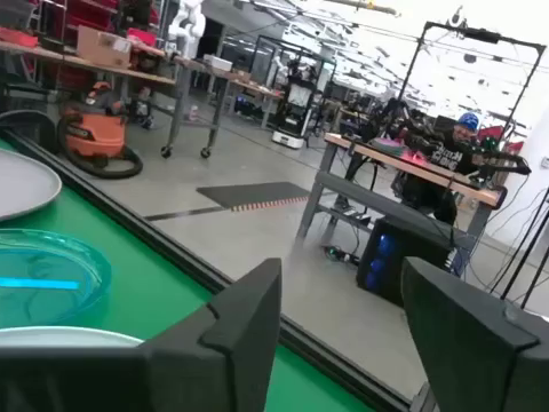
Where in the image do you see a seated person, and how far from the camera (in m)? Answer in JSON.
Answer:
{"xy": [455, 137], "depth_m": 2.461}

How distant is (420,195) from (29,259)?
95.10 inches

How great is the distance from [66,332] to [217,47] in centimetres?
539.4

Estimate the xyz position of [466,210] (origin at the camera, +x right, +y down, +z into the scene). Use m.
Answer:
(1.330, 0.027, 2.469)

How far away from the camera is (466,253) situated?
7.098 ft

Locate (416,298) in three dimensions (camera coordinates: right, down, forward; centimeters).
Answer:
(3.6, 2.3, 9.1)

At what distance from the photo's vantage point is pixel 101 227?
1.576 feet

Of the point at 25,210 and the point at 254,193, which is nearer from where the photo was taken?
the point at 25,210

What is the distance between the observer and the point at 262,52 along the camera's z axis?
17.431ft

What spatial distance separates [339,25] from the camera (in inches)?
198.48

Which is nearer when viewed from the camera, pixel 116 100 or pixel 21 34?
pixel 21 34

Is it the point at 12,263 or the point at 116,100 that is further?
the point at 116,100

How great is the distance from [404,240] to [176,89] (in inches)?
95.62

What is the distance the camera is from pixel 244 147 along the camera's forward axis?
501.0 centimetres

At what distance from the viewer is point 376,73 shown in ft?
16.246

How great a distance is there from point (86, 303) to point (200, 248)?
1.891 meters

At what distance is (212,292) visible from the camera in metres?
0.415

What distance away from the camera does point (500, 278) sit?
280.8cm
